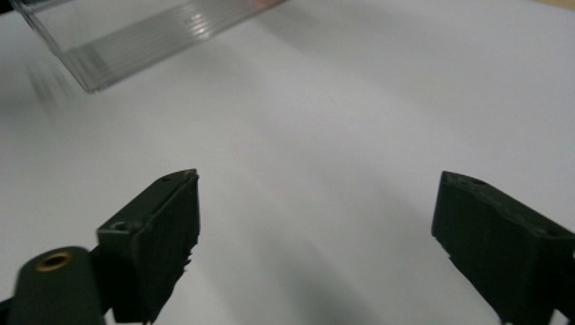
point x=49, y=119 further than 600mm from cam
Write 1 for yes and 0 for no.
0
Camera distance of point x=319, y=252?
157mm
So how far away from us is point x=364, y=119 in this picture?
214mm
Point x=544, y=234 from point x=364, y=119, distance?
160mm
